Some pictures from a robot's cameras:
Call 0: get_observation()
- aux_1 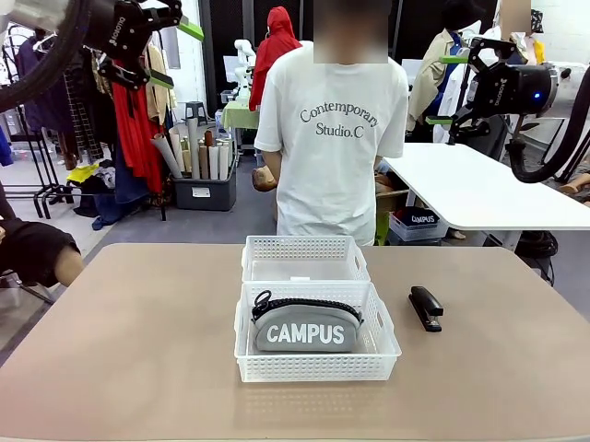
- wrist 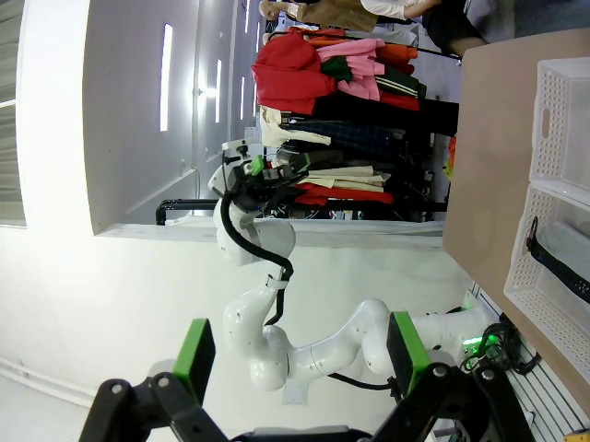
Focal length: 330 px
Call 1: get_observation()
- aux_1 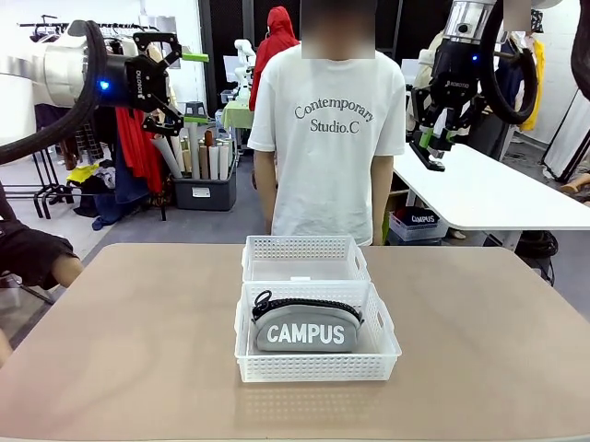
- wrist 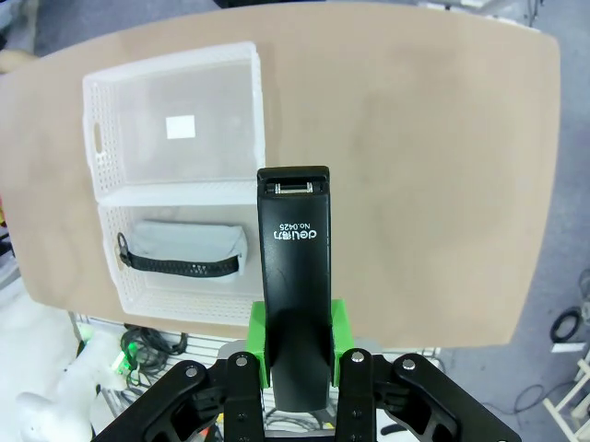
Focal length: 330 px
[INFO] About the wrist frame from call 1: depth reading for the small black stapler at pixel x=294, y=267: 0.12 meters
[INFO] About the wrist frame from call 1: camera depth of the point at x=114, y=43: 0.46 meters
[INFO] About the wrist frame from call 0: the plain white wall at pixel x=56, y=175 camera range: 1.70 meters
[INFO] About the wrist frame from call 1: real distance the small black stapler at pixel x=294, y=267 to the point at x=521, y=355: 2.16 meters
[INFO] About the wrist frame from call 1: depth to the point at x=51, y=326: 1.60 meters
